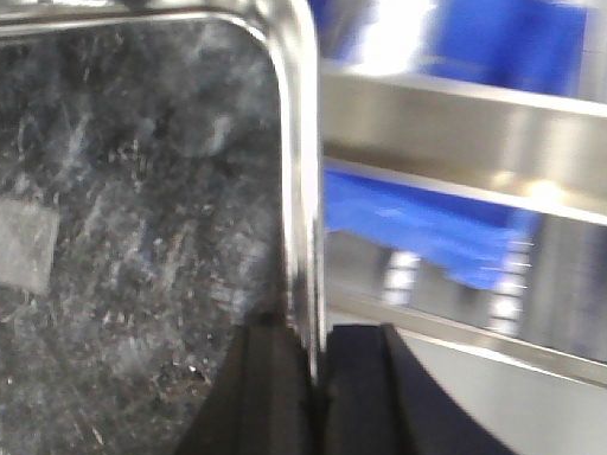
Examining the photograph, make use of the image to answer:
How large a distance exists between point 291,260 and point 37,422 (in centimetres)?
7.6

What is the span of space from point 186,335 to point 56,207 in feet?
0.14

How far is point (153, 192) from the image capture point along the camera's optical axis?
5.17 inches

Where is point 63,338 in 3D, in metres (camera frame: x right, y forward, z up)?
(-0.057, 0.140, -0.026)

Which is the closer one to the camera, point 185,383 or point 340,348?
point 340,348

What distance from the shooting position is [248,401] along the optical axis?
8.9cm

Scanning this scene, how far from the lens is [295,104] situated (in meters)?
0.14

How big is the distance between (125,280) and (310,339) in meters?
0.05

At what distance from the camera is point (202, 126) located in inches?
5.12

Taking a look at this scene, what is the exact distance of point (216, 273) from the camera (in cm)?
14.0

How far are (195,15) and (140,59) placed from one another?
0.054ft

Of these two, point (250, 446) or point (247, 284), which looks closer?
point (250, 446)

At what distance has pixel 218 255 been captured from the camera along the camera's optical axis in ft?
0.46

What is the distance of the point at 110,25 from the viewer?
139 mm

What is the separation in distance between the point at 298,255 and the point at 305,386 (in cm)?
4.5

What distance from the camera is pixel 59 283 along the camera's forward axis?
0.14m

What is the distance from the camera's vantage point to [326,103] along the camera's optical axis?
0.28m

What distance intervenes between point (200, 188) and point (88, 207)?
0.084 feet

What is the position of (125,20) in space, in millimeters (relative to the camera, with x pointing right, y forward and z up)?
(-42, 138, 49)

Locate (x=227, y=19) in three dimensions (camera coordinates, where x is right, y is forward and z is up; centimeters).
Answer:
(-1.7, 13.0, 4.7)

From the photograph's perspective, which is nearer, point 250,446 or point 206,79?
point 250,446
